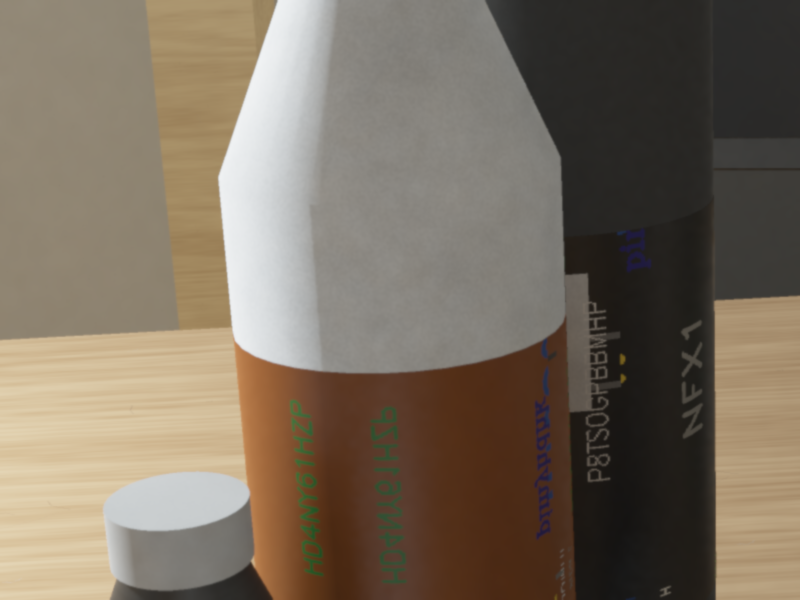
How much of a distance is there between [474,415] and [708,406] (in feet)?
0.43

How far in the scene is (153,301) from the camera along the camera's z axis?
10.423 feet

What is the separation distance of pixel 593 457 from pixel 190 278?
6.674 ft

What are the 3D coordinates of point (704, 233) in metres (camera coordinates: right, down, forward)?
(0.082, -0.018, 0.444)

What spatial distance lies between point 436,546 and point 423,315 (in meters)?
0.05

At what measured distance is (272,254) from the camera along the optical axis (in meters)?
0.35

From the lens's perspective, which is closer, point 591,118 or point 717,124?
point 591,118

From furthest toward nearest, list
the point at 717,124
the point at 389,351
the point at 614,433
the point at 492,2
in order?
1. the point at 717,124
2. the point at 614,433
3. the point at 492,2
4. the point at 389,351

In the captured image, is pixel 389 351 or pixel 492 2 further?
pixel 492 2

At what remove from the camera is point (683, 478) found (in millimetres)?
453

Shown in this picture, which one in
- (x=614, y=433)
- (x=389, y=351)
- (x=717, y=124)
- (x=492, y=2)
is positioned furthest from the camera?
(x=717, y=124)

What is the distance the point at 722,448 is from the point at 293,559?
35.6 centimetres

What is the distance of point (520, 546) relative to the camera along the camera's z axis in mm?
364

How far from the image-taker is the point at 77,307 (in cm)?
306.5

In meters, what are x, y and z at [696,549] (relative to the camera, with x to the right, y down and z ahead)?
(0.083, 0.070, 0.464)

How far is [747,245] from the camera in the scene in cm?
164.8

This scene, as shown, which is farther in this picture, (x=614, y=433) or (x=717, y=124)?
(x=717, y=124)

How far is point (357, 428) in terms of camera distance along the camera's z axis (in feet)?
1.14

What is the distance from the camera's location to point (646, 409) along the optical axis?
43.9 centimetres

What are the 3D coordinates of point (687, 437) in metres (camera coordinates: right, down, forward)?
(0.078, 0.037, 0.451)

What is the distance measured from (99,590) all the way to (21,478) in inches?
4.84

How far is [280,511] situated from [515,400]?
0.06 metres

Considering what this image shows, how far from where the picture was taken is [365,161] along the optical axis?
33.4 centimetres
